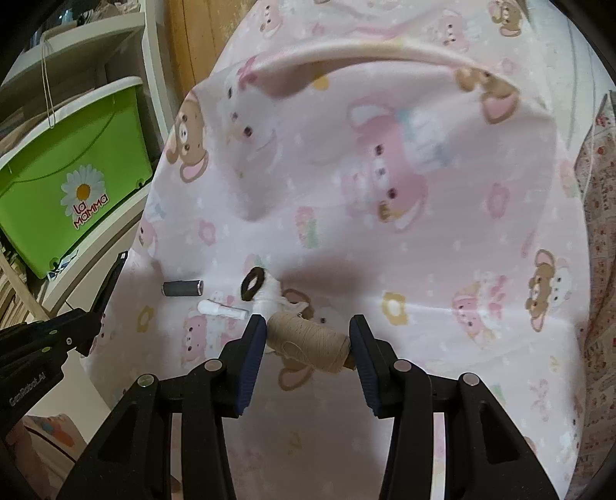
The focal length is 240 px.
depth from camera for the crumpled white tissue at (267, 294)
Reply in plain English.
8.1 inches, roughly.
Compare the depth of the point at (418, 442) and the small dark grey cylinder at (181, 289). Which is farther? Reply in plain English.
The small dark grey cylinder at (181, 289), I'd say.
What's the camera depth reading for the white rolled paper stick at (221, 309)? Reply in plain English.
Maybe 8.4 inches.
